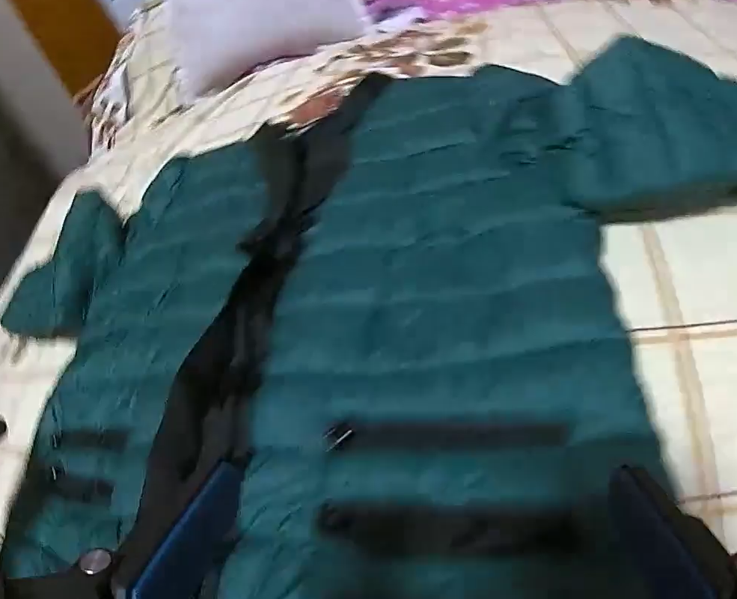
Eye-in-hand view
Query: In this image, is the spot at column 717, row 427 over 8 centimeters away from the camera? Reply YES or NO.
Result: YES.
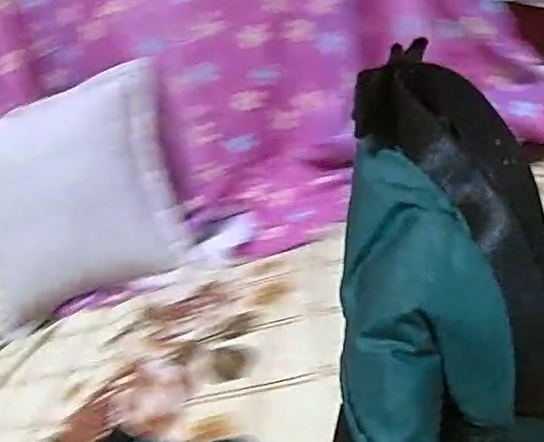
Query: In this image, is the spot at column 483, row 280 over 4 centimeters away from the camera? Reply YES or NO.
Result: YES.
